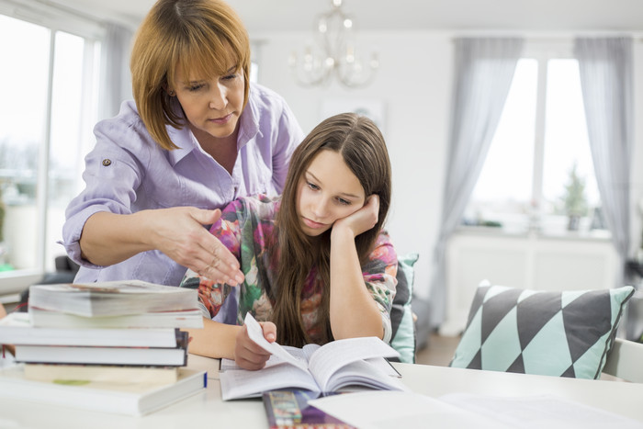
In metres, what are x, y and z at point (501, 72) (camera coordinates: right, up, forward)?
(1.71, 1.36, 5.82)

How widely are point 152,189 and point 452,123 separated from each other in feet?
15.7

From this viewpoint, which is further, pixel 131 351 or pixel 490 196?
pixel 490 196

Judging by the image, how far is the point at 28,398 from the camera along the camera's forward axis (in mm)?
869

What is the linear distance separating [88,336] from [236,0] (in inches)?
192

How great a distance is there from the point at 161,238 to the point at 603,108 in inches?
219

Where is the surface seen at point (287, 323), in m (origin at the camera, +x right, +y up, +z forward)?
(-0.08, -0.26, 1.44)

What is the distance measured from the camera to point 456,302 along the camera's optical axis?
19.8ft

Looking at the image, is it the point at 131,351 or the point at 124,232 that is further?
the point at 124,232

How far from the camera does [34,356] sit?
2.88 ft

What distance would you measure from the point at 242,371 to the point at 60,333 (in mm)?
318

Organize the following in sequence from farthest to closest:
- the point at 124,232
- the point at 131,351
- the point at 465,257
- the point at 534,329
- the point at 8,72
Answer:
the point at 465,257, the point at 8,72, the point at 534,329, the point at 124,232, the point at 131,351

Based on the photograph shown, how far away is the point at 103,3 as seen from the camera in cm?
548

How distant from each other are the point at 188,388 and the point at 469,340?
1.03m

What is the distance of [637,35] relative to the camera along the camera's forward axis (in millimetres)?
5680

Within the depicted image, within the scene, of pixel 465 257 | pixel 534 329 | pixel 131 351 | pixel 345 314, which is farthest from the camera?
pixel 465 257

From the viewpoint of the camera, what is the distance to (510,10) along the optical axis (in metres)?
5.23

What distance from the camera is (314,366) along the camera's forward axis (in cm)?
104

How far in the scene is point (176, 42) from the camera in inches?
51.8

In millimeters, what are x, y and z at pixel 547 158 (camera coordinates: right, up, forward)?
(2213, 548, 5957)

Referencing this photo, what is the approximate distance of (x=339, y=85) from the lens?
6.36 m

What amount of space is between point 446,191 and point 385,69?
55.2 inches
